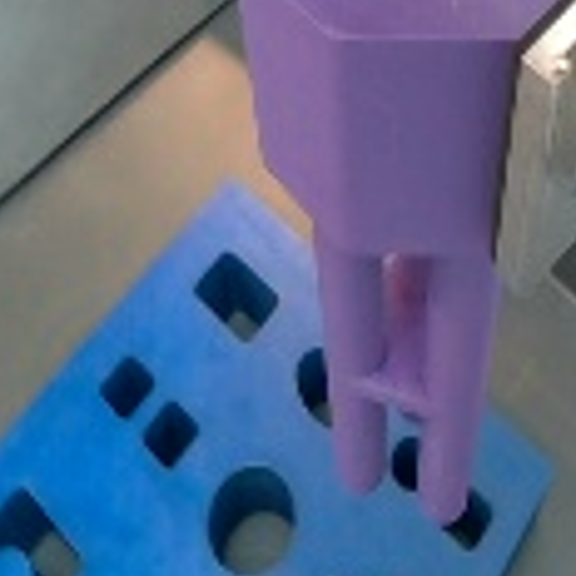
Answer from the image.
(1) hey which is further back, the spot at (x=369, y=201) or the spot at (x=230, y=52)
Solution: the spot at (x=230, y=52)
(2) hey which is further back, the spot at (x=37, y=2) or the spot at (x=240, y=424)
Solution: the spot at (x=37, y=2)
(3) hey which is further back, the spot at (x=325, y=518) or the spot at (x=350, y=364)
Solution: the spot at (x=325, y=518)
